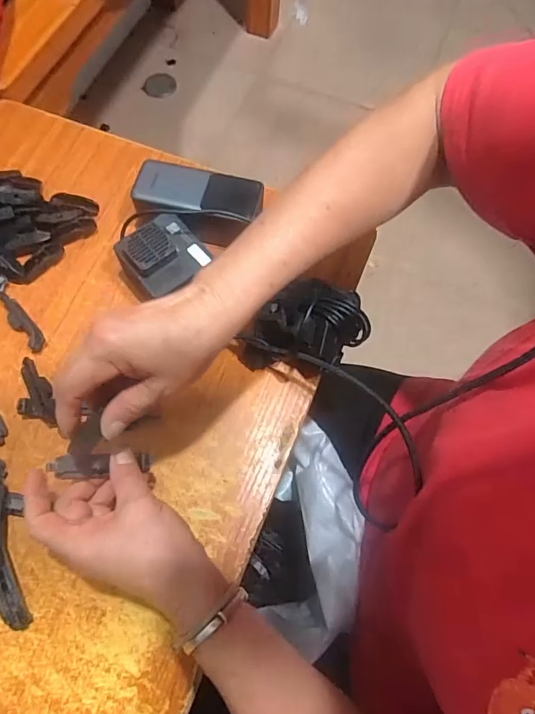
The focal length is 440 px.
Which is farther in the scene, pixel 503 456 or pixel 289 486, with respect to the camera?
pixel 289 486

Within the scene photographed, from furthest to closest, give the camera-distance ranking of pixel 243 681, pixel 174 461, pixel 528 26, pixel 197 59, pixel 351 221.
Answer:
pixel 528 26 > pixel 197 59 > pixel 174 461 > pixel 351 221 > pixel 243 681

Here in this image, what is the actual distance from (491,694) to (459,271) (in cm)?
109.3

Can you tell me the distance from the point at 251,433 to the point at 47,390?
19.9cm

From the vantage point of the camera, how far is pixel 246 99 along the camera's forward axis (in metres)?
1.439

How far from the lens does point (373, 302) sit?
3.865 feet

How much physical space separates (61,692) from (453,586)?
12.11 inches

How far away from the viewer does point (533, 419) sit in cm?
25.7

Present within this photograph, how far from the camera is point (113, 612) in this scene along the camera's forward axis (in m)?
0.350

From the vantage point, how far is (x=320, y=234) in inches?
12.47

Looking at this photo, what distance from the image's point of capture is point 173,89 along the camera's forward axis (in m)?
1.448

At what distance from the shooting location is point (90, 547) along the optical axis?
0.929 feet

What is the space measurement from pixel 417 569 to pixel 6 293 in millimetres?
456

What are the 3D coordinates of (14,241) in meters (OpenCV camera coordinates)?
(-0.269, -0.121, 0.464)

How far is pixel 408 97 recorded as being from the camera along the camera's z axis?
32.5cm

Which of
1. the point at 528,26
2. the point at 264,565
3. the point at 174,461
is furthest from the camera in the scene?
the point at 528,26

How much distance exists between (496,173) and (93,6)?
69.7cm

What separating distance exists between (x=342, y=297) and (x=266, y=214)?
0.342 feet

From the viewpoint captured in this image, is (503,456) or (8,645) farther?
(8,645)

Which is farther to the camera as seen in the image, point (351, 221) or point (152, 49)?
point (152, 49)

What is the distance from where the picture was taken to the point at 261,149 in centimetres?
144.8

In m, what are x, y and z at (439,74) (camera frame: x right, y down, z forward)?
(0.116, -0.192, 0.321)

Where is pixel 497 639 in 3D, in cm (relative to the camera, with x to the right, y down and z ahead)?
(11.9, 14.7, 22.9)
